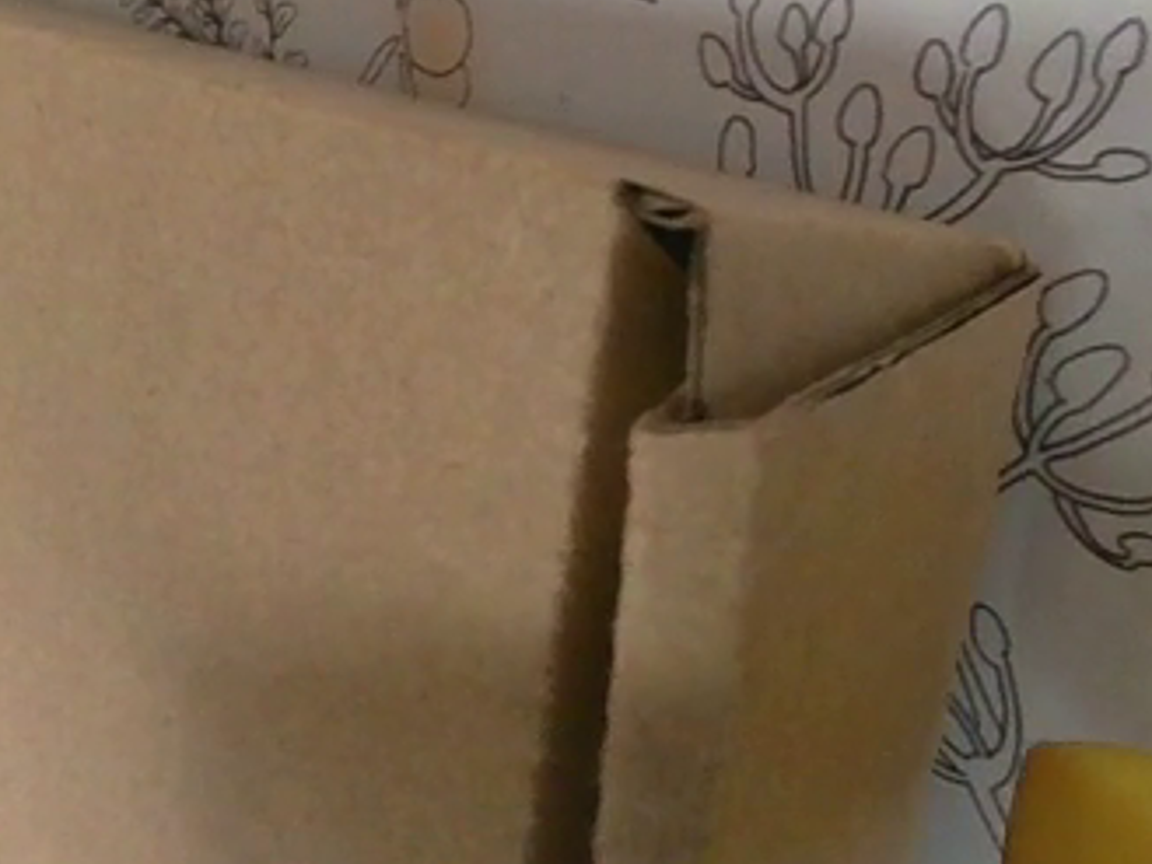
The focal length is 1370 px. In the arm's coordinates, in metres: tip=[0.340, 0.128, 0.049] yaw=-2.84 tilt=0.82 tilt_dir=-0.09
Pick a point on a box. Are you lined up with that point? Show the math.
Box: at (124, 617)
Going straight down, the gripper lands at: (465, 820)
Error right in the image ≈ -0.033 m
Error up in the image ≈ 0.007 m
Image right, in the arm's axes = (cos(yaw), sin(yaw)) = (cos(-2.84), sin(-2.84)) = (-0.955, -0.297)
Image up, in the arm's axes = (-sin(yaw), cos(yaw)) = (0.297, -0.955)
Move = error right × image right + error up × image up = -0.033 × (-0.955, -0.297) + 0.007 × (0.297, -0.955) = (0.034, 0.003) m
Goal = tip + move = (0.340, 0.128) + (0.034, 0.003) = (0.374, 0.131) m
Length of the move = √(0.034² + 0.003²) = 0.034 m
Lined up (within 0.02 m)? 0.034 ≥ 0.02, so no
